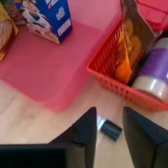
how much sideways and how much vertical for the gripper to target the brown pouch located at column 131, row 44
Reply in plain English.
I'd say 28 mm to the right and 42 mm up.
Given the gripper's current pointing direction, how far ahead of the fingertips is the purple-labelled jar located at column 162, row 70? Reply in plain English.
Estimated 77 mm.
How far is the purple-labelled jar located at column 162, row 70 displaced sideways from the gripper fingers? Reply in plain English.
Roughly 70 mm to the right for the purple-labelled jar located at column 162, row 70.
